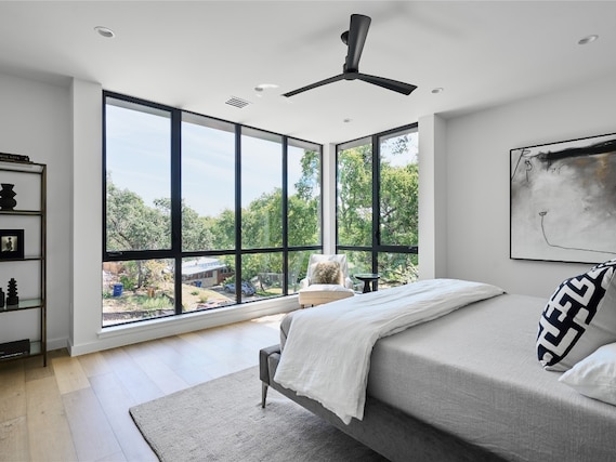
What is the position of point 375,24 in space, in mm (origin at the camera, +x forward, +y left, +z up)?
(2354, -476, 1463)

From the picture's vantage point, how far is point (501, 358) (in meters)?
1.39

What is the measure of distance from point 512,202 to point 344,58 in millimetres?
2447

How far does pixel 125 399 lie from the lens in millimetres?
2385

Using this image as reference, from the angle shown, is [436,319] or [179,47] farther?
[179,47]

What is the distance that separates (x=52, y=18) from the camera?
232 cm

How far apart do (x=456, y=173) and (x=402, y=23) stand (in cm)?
238

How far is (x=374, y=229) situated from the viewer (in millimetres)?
5000

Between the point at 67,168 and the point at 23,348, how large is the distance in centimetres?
177

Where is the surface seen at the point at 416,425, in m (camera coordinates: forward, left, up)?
(1.38, -0.45, -0.81)

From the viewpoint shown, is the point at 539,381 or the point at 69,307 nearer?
the point at 539,381

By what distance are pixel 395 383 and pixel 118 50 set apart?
123 inches

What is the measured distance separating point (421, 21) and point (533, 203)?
2339 millimetres

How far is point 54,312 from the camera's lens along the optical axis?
3435 mm

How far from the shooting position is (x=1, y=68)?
305 centimetres

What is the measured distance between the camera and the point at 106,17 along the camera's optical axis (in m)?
2.30

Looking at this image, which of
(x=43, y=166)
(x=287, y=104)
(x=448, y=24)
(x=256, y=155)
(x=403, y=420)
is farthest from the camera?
(x=256, y=155)

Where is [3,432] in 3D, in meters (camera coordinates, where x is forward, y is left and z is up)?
(1.99, 1.80, -1.19)

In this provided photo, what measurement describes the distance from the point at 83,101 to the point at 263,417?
3317 mm

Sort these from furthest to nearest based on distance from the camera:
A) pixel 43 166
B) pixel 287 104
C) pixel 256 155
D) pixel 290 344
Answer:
pixel 256 155 > pixel 287 104 > pixel 43 166 > pixel 290 344

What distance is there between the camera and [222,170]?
4.51 metres

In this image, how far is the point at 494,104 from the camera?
3780 mm

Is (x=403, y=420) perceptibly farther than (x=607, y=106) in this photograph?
No
